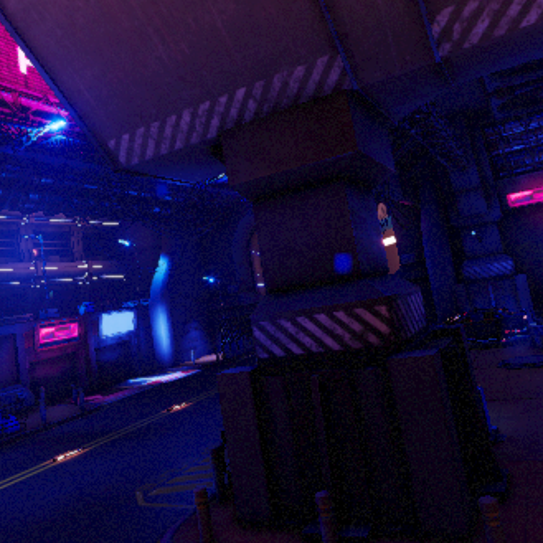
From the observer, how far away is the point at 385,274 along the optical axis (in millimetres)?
11514

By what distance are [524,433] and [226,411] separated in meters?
7.16

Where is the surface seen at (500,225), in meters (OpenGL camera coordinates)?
(15.08, 3.27, -35.88)

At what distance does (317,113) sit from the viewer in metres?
9.66

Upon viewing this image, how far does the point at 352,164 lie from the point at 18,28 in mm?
6994

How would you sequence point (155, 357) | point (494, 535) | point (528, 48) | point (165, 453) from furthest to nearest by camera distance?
point (155, 357)
point (165, 453)
point (528, 48)
point (494, 535)

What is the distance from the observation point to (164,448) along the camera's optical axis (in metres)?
17.1

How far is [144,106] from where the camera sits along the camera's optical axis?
34.3ft

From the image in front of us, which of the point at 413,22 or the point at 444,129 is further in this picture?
the point at 444,129

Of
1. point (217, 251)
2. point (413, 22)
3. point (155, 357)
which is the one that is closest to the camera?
point (413, 22)

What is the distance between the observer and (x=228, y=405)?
33.2 feet

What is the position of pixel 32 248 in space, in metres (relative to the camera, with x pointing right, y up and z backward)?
(-17.95, 1.86, -38.42)

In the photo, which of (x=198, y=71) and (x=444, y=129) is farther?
(x=444, y=129)

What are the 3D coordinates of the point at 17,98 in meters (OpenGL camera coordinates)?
(-17.96, 12.29, -35.13)

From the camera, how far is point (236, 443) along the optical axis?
396 inches

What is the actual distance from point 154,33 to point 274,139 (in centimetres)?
298

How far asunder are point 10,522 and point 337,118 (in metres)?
11.7

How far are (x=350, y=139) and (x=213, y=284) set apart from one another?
35.8 m

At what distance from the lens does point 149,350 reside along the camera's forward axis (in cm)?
3983

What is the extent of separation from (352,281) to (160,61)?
5506 millimetres

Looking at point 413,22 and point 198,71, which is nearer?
point 413,22

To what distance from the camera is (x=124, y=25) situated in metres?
9.23

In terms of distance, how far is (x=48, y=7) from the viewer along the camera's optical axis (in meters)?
9.22
